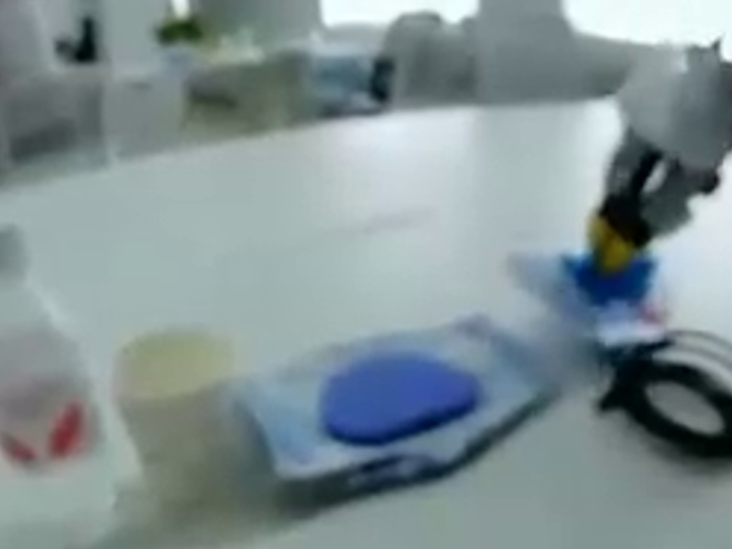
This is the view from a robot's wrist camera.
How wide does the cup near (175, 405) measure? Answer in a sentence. It's about 56 mm across.
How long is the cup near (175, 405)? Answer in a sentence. It's about 98 mm long.
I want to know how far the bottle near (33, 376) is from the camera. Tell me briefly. Close to 261 mm.
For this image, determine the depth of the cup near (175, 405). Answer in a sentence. That's 299 mm.
